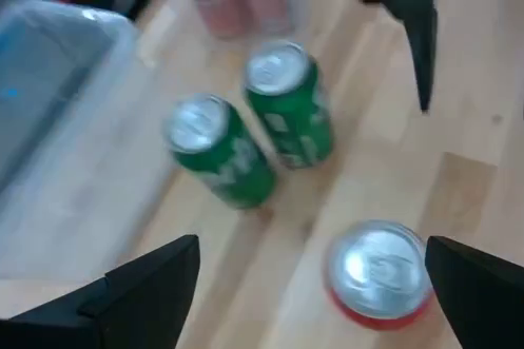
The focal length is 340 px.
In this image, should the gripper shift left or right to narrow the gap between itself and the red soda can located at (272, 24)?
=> left
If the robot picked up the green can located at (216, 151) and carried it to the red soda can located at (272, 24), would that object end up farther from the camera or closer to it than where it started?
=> farther
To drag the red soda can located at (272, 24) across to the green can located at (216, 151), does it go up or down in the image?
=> down
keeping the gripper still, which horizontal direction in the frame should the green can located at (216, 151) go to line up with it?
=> right
